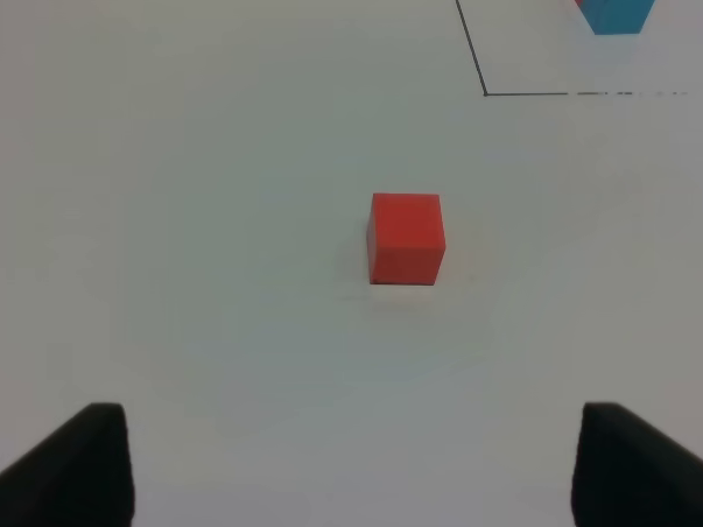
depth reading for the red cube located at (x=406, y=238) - 0.373 meters
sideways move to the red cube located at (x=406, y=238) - Right by 0.033 meters
